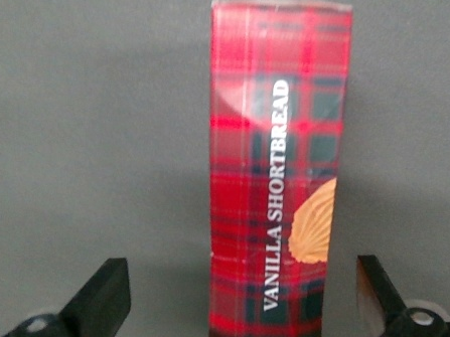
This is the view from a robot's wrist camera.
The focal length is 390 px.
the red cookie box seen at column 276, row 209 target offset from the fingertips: right: 14 mm; up: 36 mm; back: 38 mm
